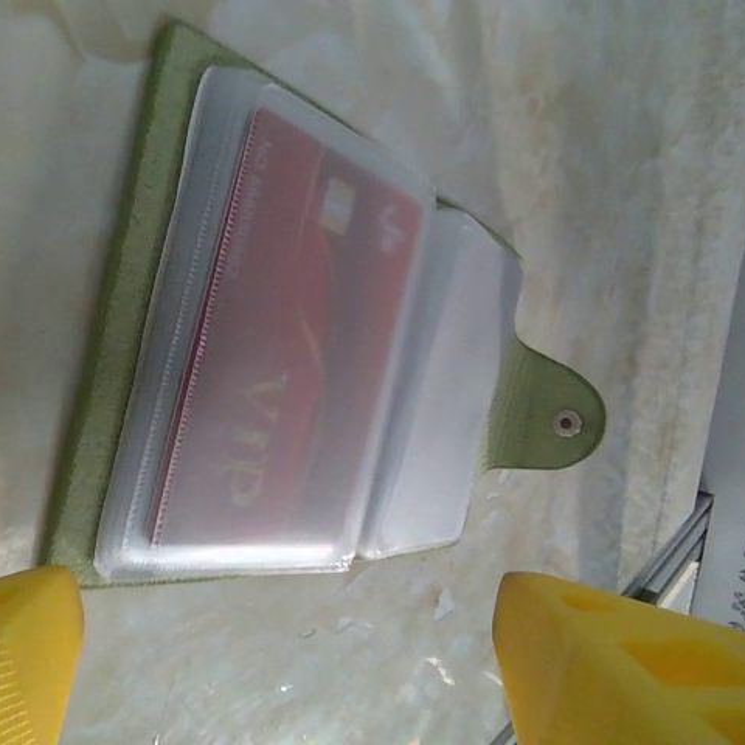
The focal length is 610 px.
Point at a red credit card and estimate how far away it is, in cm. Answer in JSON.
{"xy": [284, 379], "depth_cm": 13.1}
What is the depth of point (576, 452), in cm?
21.6
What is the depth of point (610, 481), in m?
0.36
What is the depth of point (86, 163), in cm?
10.3
